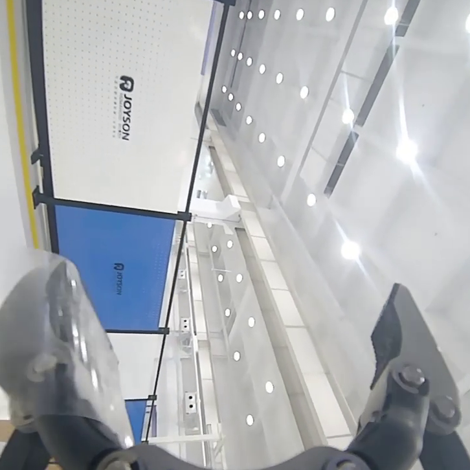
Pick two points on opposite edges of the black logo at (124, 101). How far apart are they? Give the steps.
Real span: about 39.8 cm
Edge pixels: (122, 139), (126, 76)
Apparent span = sqrt((126 - 122)^2 + (139 - 76)^2) = 63 px
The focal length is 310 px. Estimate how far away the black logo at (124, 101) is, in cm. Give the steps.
Depth = focal length * real span / apparent span = 310 * 39.8 / 63 = 195.8 cm
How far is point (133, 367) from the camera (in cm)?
365.0
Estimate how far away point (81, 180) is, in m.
2.296
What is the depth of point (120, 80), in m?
1.954
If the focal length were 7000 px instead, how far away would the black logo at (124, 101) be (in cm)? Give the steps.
Depth = focal length * real span / apparent span = 7000 * 39.8 / 63 = 4422.2 cm
